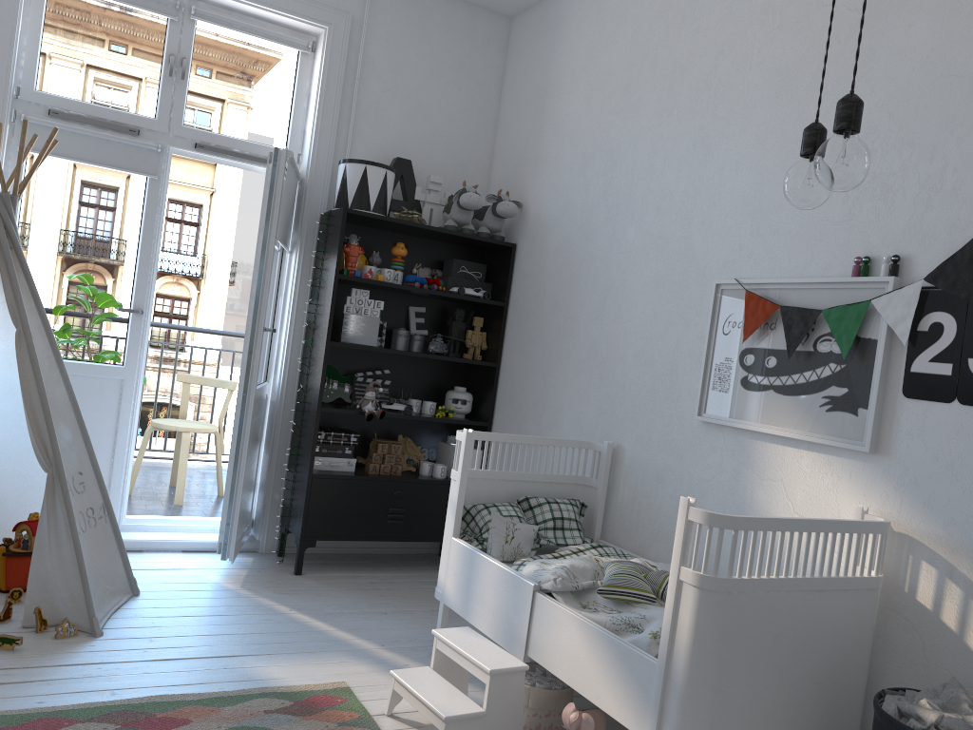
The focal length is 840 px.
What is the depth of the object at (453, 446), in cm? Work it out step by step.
Edges: (436, 455), (476, 431)
Physical size ~ 23.7 cm
Size in the image = sqrt((476 - 436)**2 + (455 - 431)**2) = 47 px
Distance = focal length * physical size / size in the image = 840 * 23.7 / 47 = 423.6 cm
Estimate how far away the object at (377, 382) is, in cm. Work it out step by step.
Edges: (352, 386), (390, 386)
Physical size ~ 18.9 cm
Size in the image = 390 - 352 = 38 px
Distance = focal length * physical size / size in the image = 840 * 18.9 / 38 = 417.8 cm
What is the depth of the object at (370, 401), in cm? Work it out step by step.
Edges: (370, 382), (380, 418)
Physical size ~ 17.7 cm
Size in the image = sqrt((380 - 370)**2 + (418 - 382)**2) = 37 px
Distance = focal length * physical size / size in the image = 840 * 17.7 / 37 = 401.8 cm
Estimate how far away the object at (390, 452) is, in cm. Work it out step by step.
Edges: (369, 444), (423, 460)
Physical size ~ 28.3 cm
Size in the image = sqrt((423 - 369)**2 + (460 - 444)**2) = 56 px
Distance = focal length * physical size / size in the image = 840 * 28.3 / 56 = 424.5 cm
